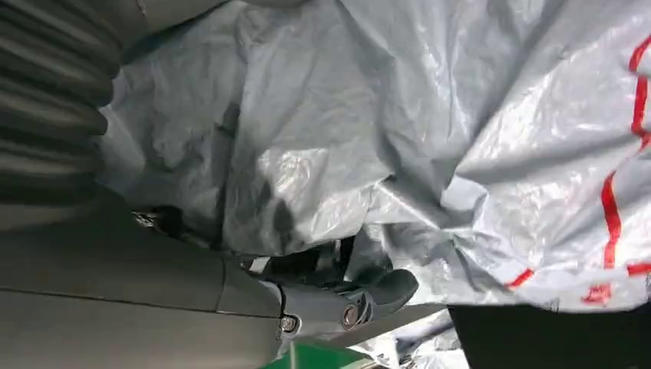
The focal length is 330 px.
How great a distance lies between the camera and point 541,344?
0.809 ft

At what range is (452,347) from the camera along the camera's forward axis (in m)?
0.36

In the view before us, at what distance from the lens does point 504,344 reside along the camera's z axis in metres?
0.26

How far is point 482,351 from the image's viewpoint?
26.8 cm

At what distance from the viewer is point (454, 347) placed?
0.36 metres

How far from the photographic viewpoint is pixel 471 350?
274mm
